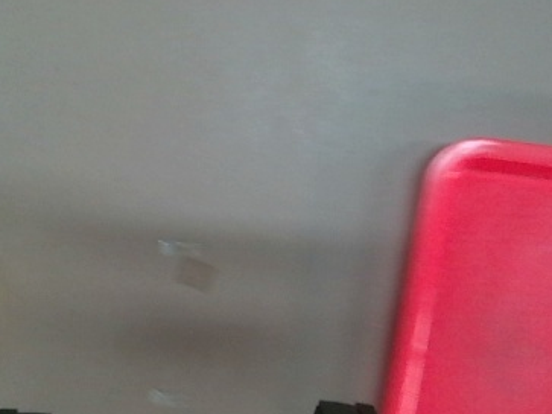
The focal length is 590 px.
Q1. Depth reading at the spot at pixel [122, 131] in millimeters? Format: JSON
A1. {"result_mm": 467}

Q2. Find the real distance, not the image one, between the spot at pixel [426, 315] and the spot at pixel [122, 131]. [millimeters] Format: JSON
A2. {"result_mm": 285}

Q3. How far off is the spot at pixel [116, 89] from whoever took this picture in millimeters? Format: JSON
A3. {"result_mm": 464}

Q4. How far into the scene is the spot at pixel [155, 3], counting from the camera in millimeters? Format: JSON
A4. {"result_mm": 458}

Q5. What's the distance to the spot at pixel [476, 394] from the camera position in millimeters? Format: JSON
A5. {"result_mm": 487}

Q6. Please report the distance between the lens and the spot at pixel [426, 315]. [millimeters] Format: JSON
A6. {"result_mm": 481}

